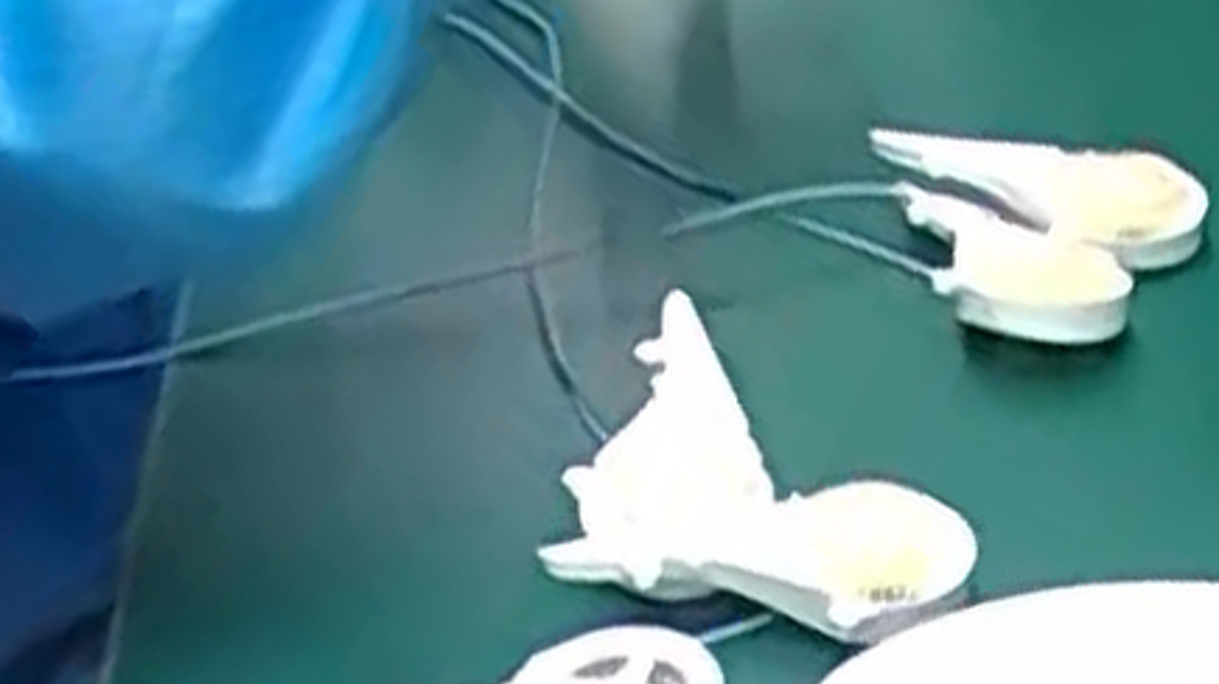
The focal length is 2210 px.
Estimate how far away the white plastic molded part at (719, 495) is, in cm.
51.9
